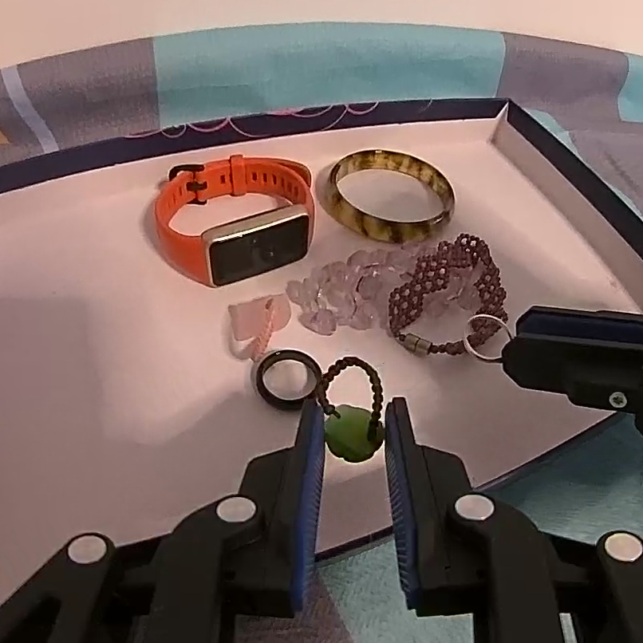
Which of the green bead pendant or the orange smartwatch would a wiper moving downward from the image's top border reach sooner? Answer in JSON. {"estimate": "the orange smartwatch"}
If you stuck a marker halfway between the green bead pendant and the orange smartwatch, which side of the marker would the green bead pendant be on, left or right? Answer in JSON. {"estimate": "right"}
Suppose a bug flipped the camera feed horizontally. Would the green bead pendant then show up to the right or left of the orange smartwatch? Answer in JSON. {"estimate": "left"}
